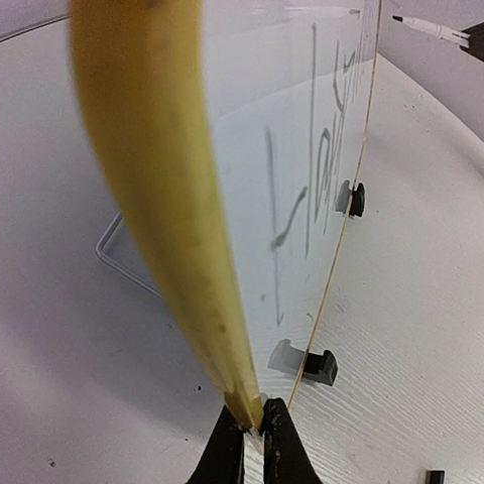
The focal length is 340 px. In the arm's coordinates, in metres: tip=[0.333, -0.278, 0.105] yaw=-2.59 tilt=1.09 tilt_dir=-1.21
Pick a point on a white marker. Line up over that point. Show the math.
White marker: at (438, 30)
Going straight down, the gripper lands at: (197, 426)
Gap right in the image: about 0.107 m
Gap up in the image: about 0.214 m
Image right, in the arm's axes = (cos(yaw), sin(yaw)) = (cos(-2.59), sin(-2.59)) = (-0.852, -0.524)
Image up, in the arm's axes = (-sin(yaw), cos(yaw)) = (0.524, -0.852)
Move = gap right * image right + gap up * image up = 0.107 * (-0.852, -0.524) + 0.214 * (0.524, -0.852) = (0.021, -0.238) m
Target = tip + move = (0.333, -0.278) + (0.021, -0.238) = (0.354, -0.516) m
Length of the move = sqrt(0.021^2 + (-0.238)^2) = 0.239 m
Lined up already (within 0.02 m)? 0.239 >= 0.02, so no
